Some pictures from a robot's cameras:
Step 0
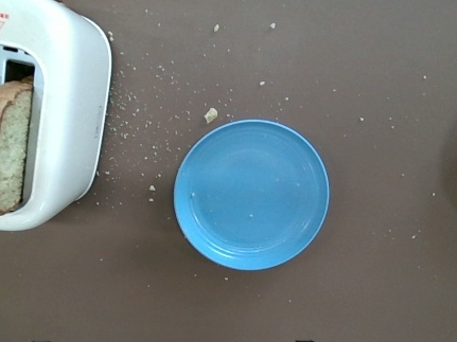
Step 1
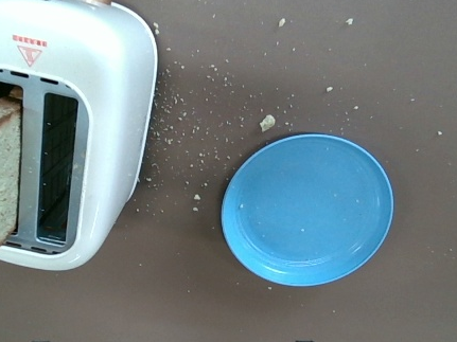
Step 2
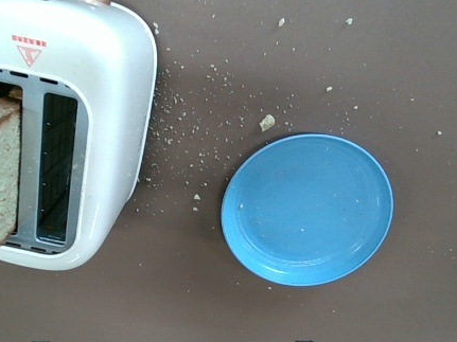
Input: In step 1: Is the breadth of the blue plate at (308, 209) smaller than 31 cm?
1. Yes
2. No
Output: 1. Yes
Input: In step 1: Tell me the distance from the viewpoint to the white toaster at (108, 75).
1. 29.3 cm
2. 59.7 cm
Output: 1. 29.3 cm
